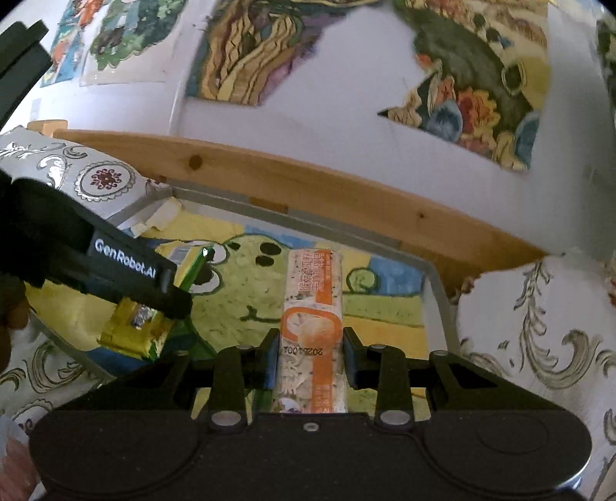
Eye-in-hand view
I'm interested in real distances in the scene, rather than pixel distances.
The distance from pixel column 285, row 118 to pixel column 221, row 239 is 7.4 inches.
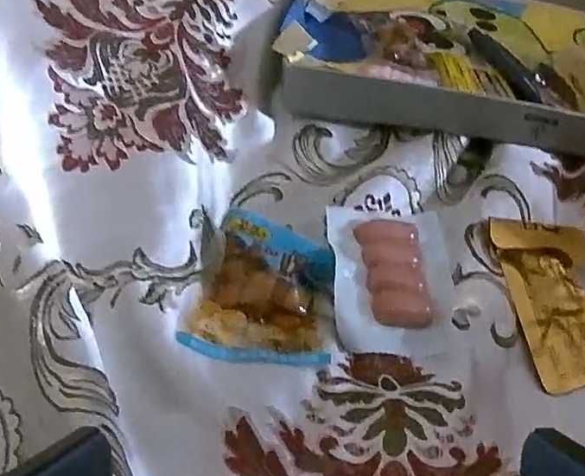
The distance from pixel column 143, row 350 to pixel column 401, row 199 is 7.1 inches.
